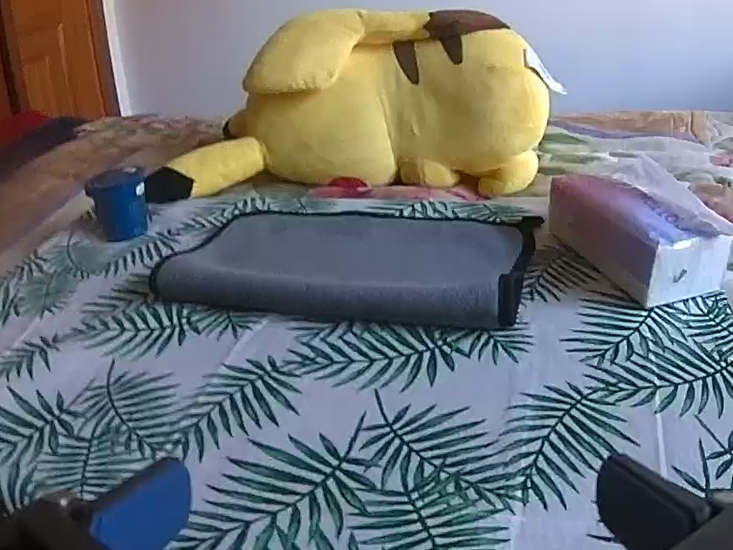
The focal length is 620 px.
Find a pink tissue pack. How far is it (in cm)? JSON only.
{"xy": [655, 241], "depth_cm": 41.3}
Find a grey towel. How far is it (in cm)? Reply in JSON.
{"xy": [373, 267], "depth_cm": 47.9}
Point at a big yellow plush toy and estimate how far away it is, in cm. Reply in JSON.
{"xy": [377, 97], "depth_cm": 69.0}
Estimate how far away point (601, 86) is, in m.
1.528
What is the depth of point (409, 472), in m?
0.314
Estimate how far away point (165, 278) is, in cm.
46.5
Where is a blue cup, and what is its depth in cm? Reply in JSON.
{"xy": [118, 188], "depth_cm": 56.6}
